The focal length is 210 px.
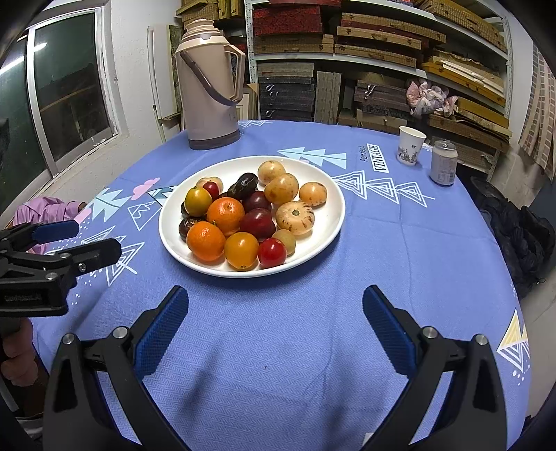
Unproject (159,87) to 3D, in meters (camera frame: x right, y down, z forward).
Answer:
(-0.869, -1.062, 1.177)

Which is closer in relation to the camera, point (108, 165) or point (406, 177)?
point (406, 177)

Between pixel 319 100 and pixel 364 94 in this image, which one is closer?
pixel 364 94

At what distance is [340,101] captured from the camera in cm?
127.0

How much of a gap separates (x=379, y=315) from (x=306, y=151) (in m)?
0.46

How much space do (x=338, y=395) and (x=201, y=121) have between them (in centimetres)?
60.8

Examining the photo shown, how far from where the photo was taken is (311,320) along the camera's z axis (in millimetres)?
192

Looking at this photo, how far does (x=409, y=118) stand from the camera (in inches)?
41.33

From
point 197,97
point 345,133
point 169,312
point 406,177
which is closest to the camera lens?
point 169,312

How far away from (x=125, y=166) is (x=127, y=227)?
1.23m

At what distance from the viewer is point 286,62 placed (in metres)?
1.10

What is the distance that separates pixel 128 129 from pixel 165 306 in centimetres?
157.1

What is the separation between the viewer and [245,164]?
14.83 inches

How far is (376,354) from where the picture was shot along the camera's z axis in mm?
156

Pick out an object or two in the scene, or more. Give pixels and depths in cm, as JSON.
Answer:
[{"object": "white plate", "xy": [335, 204], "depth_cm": 28.1}, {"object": "paper cup", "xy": [410, 145], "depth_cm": 40.0}, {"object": "tall beige thermos", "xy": [211, 86], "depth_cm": 41.3}, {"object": "drink can", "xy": [443, 162], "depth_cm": 33.3}]

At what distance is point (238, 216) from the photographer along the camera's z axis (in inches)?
9.95

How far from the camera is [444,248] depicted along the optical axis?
240 millimetres

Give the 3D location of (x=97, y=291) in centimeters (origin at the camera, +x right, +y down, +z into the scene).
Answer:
(-24.4, 8.7, 20.9)
